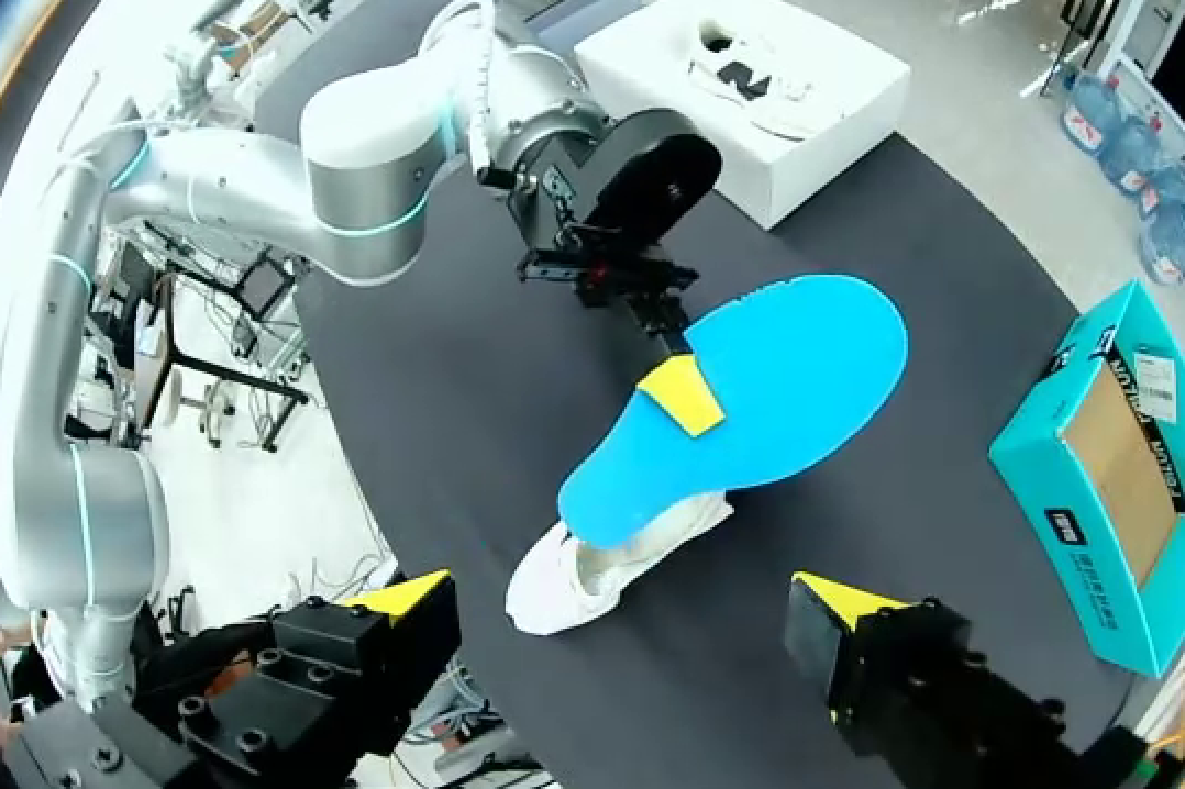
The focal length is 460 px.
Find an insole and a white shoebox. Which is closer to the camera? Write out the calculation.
Insole: pixel (803, 354), depth ≈ 19.3 cm
White shoebox: pixel (643, 60), depth ≈ 59.4 cm
Comparison: 19.3 < 59.4
Answer: insole
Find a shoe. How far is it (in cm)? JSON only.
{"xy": [739, 69], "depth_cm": 52.3}
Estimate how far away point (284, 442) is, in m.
1.700
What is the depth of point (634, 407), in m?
0.258
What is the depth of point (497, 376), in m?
0.593
